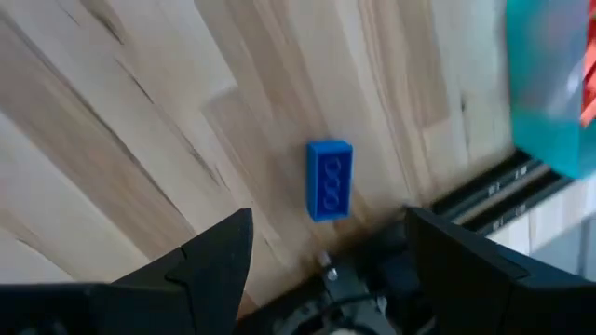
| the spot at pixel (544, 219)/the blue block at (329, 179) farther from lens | The spot at pixel (544, 219) |
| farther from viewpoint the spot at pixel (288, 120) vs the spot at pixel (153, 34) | The spot at pixel (288, 120) |
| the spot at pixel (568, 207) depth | 42.1 cm |
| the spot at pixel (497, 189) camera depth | 33.0 cm |
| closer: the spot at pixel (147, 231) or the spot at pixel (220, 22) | The spot at pixel (220, 22) |
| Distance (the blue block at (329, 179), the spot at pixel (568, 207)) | 39.5 cm |
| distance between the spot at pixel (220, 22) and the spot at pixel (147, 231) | 16.8 cm |
